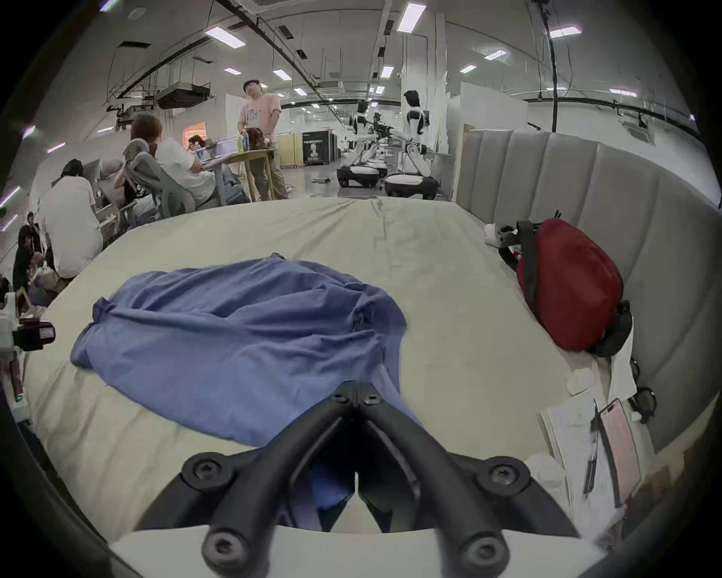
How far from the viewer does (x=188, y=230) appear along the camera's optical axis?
62.3 cm

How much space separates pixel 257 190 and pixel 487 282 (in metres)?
2.50

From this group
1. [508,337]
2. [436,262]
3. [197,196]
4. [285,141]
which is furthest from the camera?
[285,141]

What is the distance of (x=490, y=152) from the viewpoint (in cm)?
52.1

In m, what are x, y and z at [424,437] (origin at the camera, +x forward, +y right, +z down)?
(0.061, 0.022, 0.052)

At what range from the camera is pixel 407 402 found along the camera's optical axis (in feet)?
0.66

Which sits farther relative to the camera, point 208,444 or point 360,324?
point 360,324

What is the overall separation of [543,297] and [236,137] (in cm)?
227.3

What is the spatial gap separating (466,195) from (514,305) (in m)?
0.56

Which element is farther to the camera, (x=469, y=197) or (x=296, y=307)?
(x=469, y=197)

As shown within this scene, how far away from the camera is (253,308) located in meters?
0.28

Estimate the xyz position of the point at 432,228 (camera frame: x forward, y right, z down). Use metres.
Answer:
(0.603, 0.214, -0.182)

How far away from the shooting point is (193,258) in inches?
17.49

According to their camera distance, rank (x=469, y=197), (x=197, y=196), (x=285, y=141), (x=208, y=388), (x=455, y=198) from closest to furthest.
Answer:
1. (x=208, y=388)
2. (x=469, y=197)
3. (x=455, y=198)
4. (x=197, y=196)
5. (x=285, y=141)

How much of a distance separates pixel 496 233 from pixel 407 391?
46.6 centimetres

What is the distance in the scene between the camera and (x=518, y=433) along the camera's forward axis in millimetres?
155

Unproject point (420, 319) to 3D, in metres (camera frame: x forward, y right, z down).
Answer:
(0.302, 0.087, 0.044)

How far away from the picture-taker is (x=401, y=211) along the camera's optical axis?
2.394 feet

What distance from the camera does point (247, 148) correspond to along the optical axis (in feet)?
5.12

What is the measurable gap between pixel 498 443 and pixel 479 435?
0.02 meters

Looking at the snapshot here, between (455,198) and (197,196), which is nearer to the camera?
(455,198)

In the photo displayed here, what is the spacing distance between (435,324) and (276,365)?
0.720 feet

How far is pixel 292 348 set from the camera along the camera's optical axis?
241 millimetres
